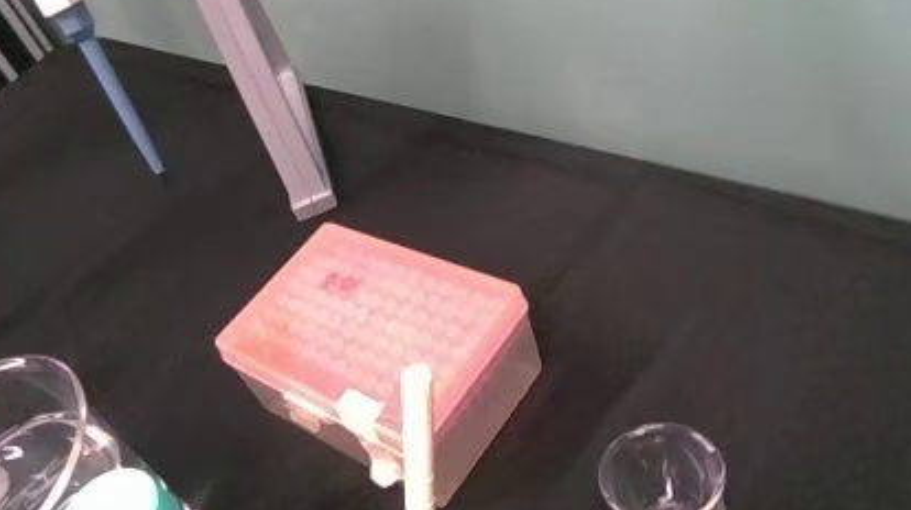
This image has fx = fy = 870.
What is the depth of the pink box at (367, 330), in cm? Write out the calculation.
Physical size: about 12.3 cm
Opposite edges: (280, 270), (503, 423)
Size in pixels = sqrt((503 - 280)^2 + (423 - 270)^2) = 270 px
Depth = focal length * physical size / size in pixels = 870 * 12.3 / 270 = 39.6 cm
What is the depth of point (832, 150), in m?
0.717
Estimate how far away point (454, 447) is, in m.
0.345
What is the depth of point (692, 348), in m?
0.366
